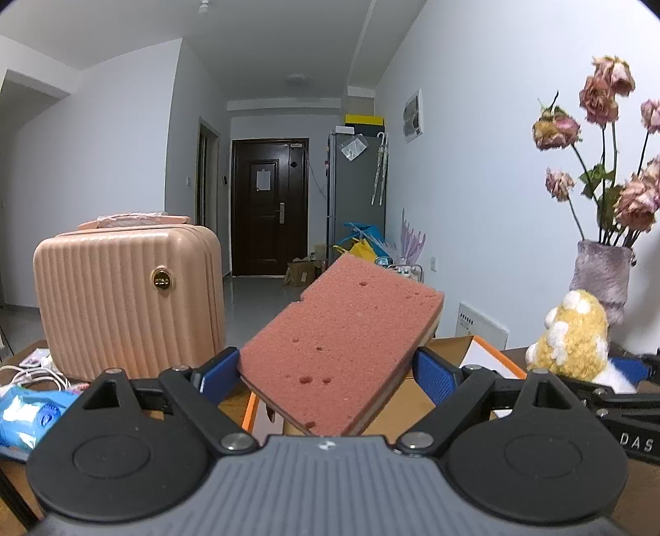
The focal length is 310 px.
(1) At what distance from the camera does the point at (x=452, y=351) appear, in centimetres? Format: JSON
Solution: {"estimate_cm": 45.8}
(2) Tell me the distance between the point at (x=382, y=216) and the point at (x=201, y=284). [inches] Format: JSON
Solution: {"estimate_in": 107.3}
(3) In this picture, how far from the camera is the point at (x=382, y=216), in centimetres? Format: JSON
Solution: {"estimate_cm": 294.2}
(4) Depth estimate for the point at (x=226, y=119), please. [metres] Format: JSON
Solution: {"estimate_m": 3.944}
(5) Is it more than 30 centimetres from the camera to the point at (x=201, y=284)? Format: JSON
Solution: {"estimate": true}
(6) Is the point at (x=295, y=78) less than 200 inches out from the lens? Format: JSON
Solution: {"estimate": true}
